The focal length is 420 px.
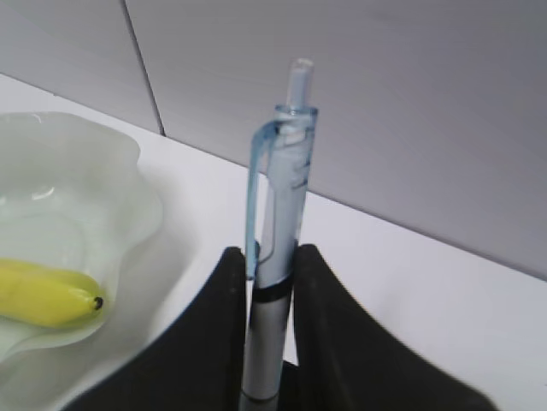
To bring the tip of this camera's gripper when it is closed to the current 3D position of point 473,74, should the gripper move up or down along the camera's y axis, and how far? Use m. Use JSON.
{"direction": "up", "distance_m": 0.083}

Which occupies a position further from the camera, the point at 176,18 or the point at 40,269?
the point at 176,18

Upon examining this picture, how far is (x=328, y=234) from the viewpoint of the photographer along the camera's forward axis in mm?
308

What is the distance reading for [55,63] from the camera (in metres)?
0.39

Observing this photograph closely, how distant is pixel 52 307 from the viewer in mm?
218

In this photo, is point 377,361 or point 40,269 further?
point 40,269

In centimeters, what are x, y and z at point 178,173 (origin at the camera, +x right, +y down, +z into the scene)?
(-8.2, -1.4, 35.6)

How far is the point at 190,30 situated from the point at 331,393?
26.4cm

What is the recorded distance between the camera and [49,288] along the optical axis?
22.3 cm

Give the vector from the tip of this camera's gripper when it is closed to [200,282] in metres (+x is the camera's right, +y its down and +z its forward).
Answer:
(-0.050, 0.039, 0.167)

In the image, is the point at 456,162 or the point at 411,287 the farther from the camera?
the point at 411,287

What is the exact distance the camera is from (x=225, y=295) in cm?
9.0

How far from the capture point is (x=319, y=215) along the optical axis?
0.32 meters

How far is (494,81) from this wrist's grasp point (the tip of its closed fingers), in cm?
16.0

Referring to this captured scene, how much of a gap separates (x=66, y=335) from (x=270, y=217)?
0.549 feet

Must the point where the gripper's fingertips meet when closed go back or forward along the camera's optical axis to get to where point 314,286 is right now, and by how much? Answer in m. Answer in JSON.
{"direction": "back", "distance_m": 0.027}

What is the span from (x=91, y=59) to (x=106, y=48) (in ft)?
0.10

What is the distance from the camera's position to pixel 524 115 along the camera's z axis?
212mm

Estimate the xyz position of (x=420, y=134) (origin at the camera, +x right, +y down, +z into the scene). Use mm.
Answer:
(86, -32, 251)

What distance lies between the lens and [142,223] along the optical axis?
279mm

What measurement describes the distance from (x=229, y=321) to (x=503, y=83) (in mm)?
190

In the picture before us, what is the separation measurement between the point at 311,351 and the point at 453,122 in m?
0.19

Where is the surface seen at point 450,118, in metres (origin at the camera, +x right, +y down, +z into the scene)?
(0.097, -0.039, 0.233)

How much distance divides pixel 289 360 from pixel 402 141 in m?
0.15

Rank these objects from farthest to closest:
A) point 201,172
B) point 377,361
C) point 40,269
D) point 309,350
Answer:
1. point 201,172
2. point 40,269
3. point 309,350
4. point 377,361

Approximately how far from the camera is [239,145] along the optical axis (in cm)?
34.4

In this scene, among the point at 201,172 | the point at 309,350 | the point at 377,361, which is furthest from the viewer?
the point at 201,172
